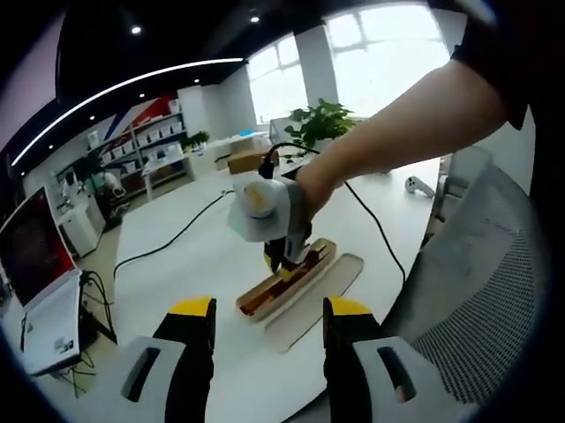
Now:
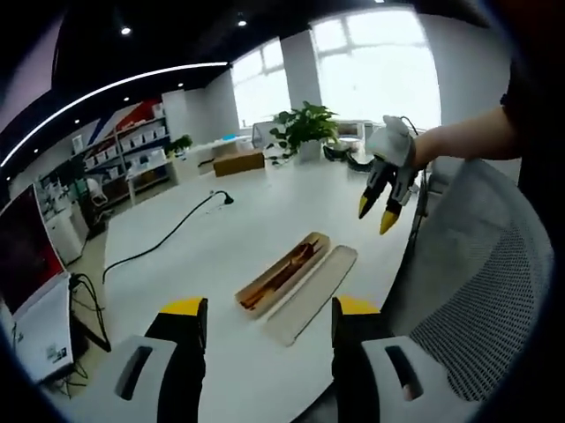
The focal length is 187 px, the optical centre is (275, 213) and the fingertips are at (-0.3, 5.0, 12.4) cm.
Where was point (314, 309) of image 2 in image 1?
[314, 318]
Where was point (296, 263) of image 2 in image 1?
[299, 271]
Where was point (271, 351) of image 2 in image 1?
[269, 356]
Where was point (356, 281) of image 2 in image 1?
[361, 290]
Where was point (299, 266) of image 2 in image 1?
[303, 274]
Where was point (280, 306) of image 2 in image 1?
[280, 312]
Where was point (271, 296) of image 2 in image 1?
[271, 303]
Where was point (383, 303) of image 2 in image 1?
[389, 311]
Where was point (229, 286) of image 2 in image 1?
[232, 290]
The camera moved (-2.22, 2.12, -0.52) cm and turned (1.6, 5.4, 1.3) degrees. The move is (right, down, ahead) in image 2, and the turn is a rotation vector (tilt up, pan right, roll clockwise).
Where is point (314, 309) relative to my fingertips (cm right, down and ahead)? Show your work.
Match in image 1: (314, 318)
Lens distortion: large, but it mostly cancels out here
Corrected for the turn = (314, 318) rotated by (-1.6, -5.4, -1.3) degrees = (299, 323)
Disparity in x = 299 - 314 = -15 px
Pixels from centre = 299 - 275 = 24 px
Depth = (focal length * move right - pixels from centre * move ahead) / disparity = (187 * (-2.22) - 24 * (-0.52)) / (-15) = (-415.14 - (-12.48)) / (-15) = -402.66 / (-15) = 26.8 cm
Right of the camera ≈ 6.4 cm
Down from the camera ≈ 15.5 cm
Offset = (right, down, depth) - fingertips = (6.4, 15.5, 26.8) - (-0.3, 5.0, 12.4) = (6.7, 10.5, 14.4) cm
Between the fingers? no
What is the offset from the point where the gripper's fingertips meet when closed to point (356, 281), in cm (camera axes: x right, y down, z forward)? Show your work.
Match in image 1: (361, 290)
Lens distortion: too large to triangulate
Depth ≈ 31.2 cm
Right of the camera ≈ 15.3 cm
Down from the camera ≈ 12.9 cm
Offset = (right, down, depth) - fingertips = (15.3, 12.9, 31.2) - (-0.3, 5.0, 12.4) = (15.6, 7.9, 18.8) cm
Between the fingers? no
